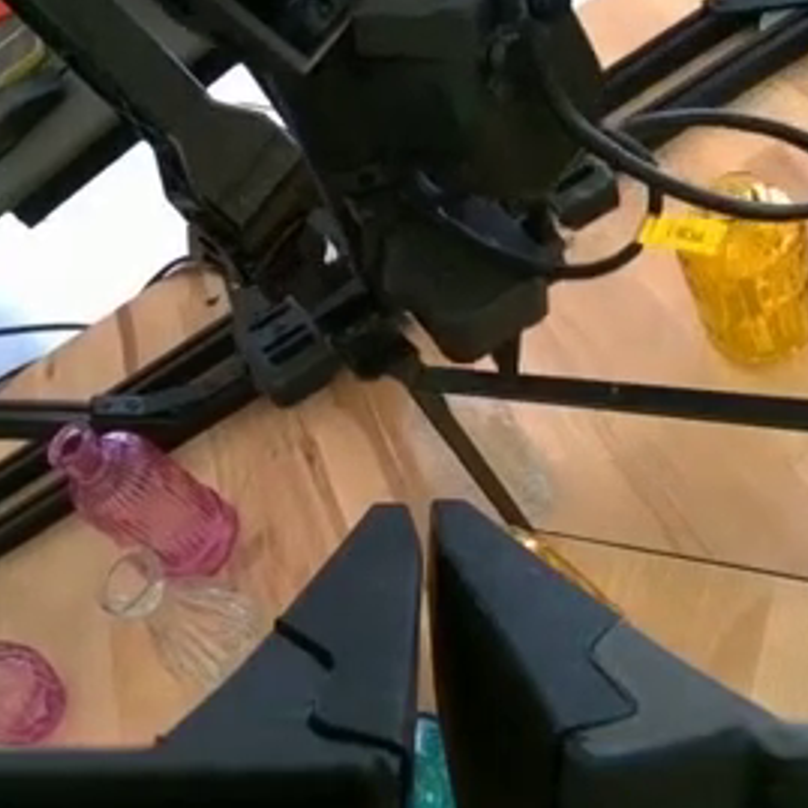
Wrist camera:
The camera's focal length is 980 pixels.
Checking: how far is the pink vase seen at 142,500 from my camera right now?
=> 0.57 metres.
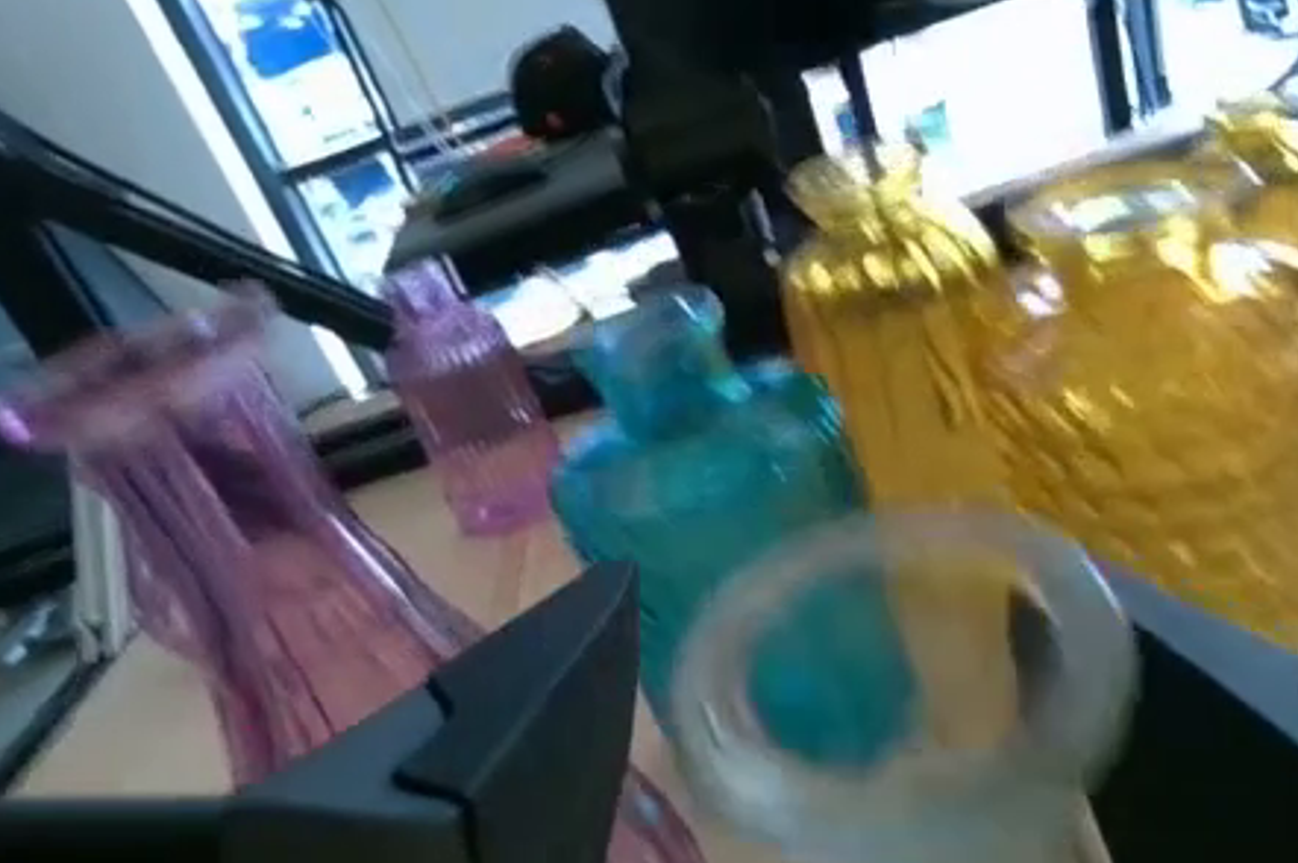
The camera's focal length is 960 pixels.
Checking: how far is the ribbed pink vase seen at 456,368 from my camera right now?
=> 0.44 metres.
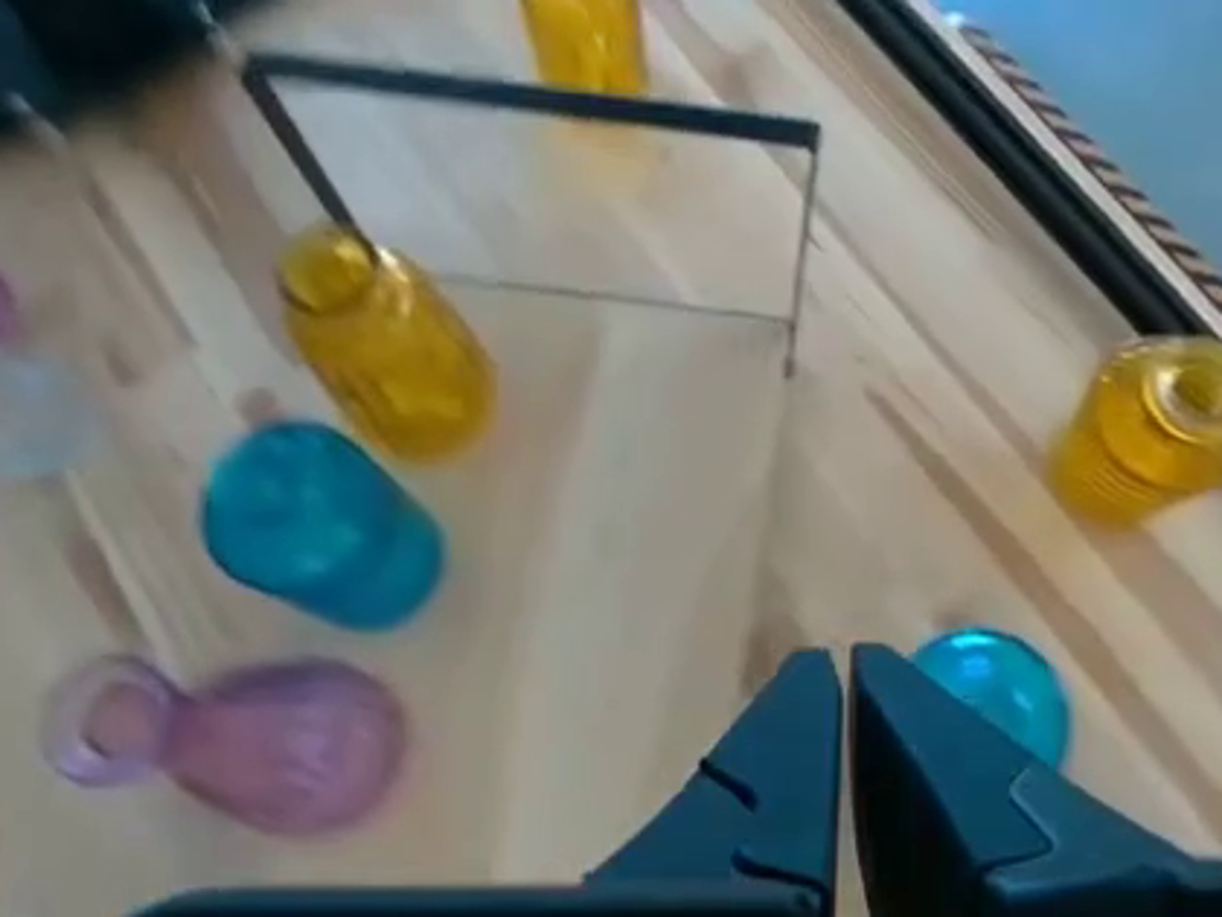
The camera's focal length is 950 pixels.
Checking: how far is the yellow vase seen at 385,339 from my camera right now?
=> 0.35 metres.
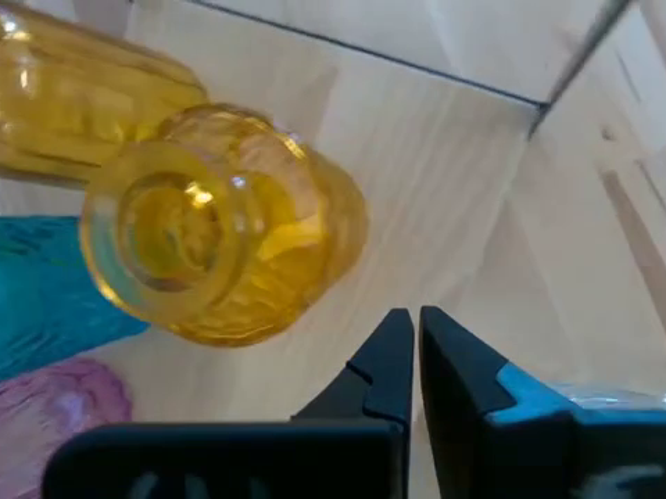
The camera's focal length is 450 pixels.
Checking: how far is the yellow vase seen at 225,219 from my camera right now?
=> 0.11 metres.
